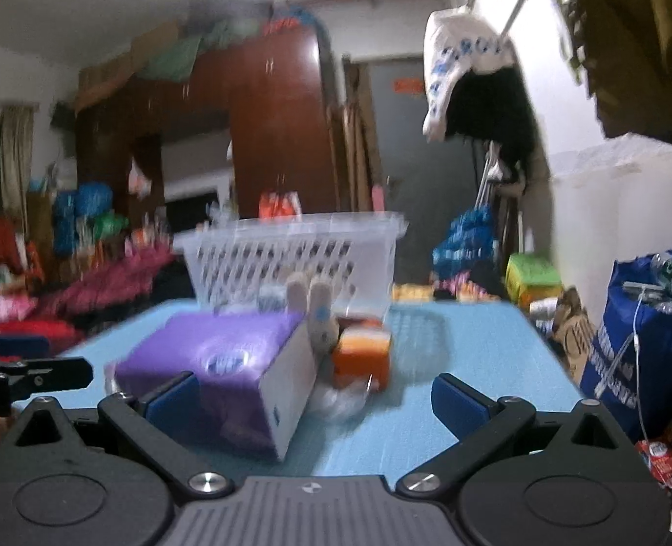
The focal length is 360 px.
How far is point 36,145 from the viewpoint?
9.017ft

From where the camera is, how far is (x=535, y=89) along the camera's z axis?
44.24 inches

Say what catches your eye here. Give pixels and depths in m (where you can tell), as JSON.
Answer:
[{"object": "blue table", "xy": [463, 354], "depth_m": 0.346}, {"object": "white plastic basket", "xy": [292, 261], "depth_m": 0.396}, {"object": "plush rabbit", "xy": [317, 320], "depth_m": 0.293}, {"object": "blue bag", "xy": [644, 344]}, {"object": "big purple tissue pack", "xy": [219, 359], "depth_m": 0.204}, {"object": "orange box", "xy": [363, 354], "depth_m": 0.282}]

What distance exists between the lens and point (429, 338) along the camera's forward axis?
393 millimetres

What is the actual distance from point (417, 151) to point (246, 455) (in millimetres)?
2794

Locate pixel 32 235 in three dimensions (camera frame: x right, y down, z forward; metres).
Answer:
(-3.054, -0.431, 2.731)

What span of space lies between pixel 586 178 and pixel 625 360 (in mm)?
631

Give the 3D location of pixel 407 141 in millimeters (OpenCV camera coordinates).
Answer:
(564, -1030, 2688)

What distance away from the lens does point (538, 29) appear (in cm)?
92.2

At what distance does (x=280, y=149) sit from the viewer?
8.476ft

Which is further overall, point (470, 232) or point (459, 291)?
point (470, 232)

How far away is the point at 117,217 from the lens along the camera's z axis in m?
2.879

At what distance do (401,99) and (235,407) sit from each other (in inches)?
113.85

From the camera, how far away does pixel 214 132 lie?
3.068 meters

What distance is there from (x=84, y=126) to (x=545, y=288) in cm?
407.7

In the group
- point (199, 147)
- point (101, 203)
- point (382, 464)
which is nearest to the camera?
point (382, 464)

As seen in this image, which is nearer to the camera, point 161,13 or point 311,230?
point 311,230

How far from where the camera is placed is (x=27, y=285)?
7.848ft
